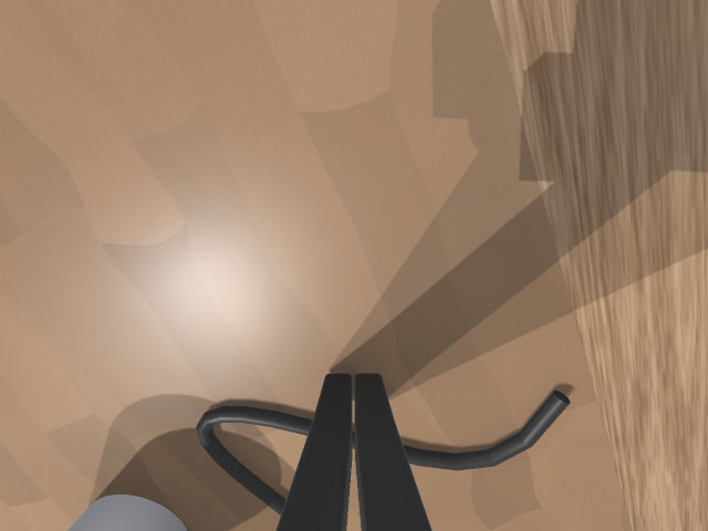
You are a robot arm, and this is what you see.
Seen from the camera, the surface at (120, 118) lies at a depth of 10.4 centimeters.
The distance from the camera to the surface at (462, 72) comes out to 9.4 centimeters.
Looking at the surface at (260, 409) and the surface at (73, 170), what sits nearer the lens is the surface at (73, 170).
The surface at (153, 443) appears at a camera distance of 15.1 centimeters.
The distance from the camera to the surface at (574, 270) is 11.1 centimeters.
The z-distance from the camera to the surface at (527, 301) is 11.5 centimeters.
